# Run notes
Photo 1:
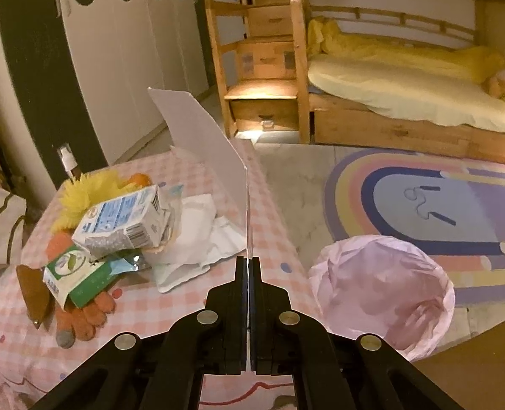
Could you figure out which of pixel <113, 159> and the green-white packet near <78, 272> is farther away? Pixel <113, 159>
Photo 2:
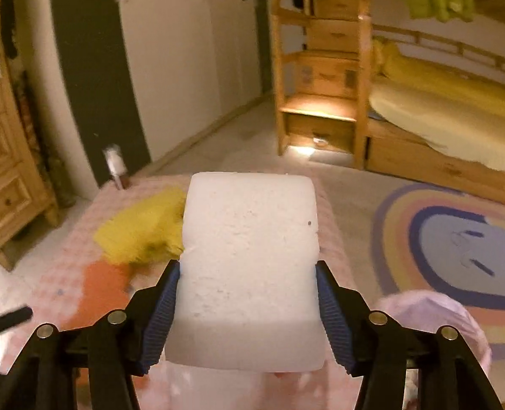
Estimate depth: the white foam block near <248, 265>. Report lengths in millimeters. 111mm
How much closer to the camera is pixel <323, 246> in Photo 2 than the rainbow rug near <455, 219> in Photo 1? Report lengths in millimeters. 467mm
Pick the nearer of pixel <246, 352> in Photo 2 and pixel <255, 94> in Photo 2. Pixel <246, 352> in Photo 2
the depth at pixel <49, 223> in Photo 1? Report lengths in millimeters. 385mm
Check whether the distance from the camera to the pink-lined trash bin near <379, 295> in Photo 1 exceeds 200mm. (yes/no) Yes
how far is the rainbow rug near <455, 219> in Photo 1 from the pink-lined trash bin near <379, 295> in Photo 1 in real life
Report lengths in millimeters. 617mm
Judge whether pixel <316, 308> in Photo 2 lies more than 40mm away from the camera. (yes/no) Yes
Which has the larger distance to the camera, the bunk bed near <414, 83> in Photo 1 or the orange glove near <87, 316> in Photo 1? The bunk bed
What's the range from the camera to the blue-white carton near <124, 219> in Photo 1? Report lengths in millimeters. 249mm
